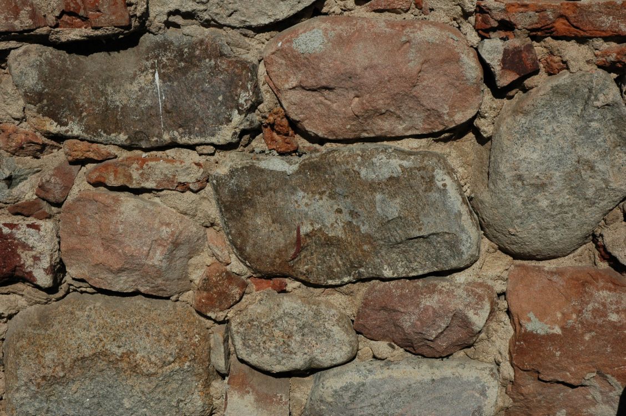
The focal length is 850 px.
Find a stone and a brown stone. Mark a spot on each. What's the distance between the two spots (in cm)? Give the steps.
Stone: pixel (347, 214), depth ≈ 133.9 cm
Brown stone: pixel (374, 76), depth ≈ 127.2 cm
Gap across the image ≈ 21.1 cm
Depth gap = 133.9 − 127.2 = 6.7 cm
Distance = √(gap across the image² + depth gap²) = √(21.1² + 6.7²) = 22.1 cm
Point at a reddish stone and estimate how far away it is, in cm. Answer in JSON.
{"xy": [425, 314], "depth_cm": 137.8}
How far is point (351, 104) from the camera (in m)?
1.296
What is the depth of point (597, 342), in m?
1.336
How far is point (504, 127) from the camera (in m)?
1.288
